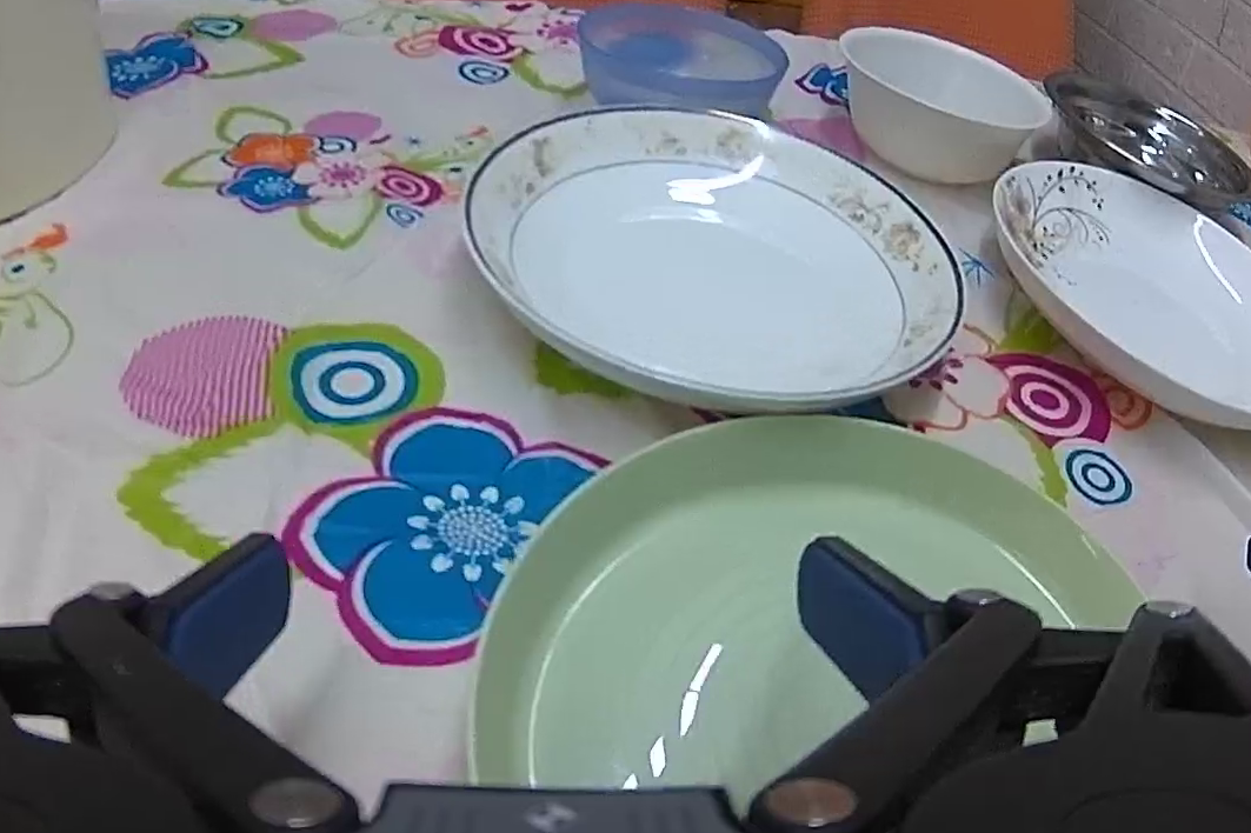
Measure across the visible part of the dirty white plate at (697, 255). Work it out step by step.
Physical size ≈ 17.3 cm
Opposite edges: (466, 202), (961, 318)
Apparent size = √((961 − 466)² + (318 − 202)²) = 508 px
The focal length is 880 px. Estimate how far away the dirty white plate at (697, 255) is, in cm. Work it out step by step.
Distance = focal length × physical size / apparent size = 880 × 17.3 / 508 = 30.0 cm
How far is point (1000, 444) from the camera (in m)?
0.27
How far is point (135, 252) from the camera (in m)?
0.30
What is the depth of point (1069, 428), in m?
0.28
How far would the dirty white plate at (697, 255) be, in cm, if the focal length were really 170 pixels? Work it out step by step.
Distance = focal length × physical size / apparent size = 170 × 17.3 / 508 = 5.8 cm
